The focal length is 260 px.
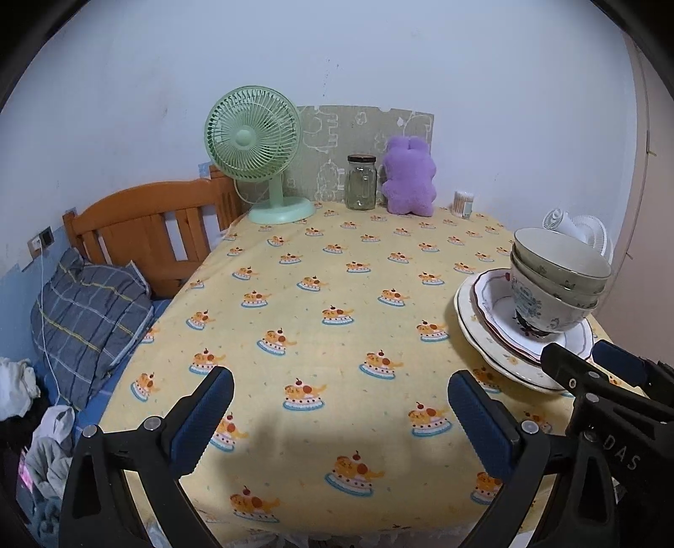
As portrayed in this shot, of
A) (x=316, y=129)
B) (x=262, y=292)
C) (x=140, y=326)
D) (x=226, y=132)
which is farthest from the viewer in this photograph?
(x=140, y=326)

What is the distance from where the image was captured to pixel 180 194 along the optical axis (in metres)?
0.65

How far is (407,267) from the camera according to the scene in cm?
40.9

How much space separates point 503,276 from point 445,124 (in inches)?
20.75

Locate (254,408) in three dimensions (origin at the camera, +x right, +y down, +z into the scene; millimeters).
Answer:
(-77, 103, 208)

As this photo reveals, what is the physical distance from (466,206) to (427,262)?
0.32 metres

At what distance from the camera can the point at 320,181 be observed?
680 millimetres

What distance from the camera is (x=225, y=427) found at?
0.621ft

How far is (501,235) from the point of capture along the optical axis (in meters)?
0.55

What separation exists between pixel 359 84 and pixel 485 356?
0.69 m

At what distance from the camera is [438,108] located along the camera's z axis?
54.0 cm

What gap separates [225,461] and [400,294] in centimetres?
28.9

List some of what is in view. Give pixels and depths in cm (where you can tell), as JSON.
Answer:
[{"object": "cotton swab tub", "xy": [464, 205], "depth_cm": 60.8}, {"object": "purple plush toy", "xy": [409, 177], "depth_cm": 57.0}, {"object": "bowls", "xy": [556, 270], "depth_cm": 17.0}, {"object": "wooden headboard", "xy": [160, 228], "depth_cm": 72.0}, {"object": "green desk fan", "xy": [257, 143], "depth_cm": 42.1}, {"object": "glass jar", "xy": [361, 181]}]

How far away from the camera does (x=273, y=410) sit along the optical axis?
0.21 m

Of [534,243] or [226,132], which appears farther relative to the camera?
[226,132]

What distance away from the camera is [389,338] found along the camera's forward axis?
282 millimetres

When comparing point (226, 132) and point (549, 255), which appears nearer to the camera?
point (549, 255)

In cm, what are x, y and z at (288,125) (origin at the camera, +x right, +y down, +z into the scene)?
(-9.7, -32.0, 41.2)
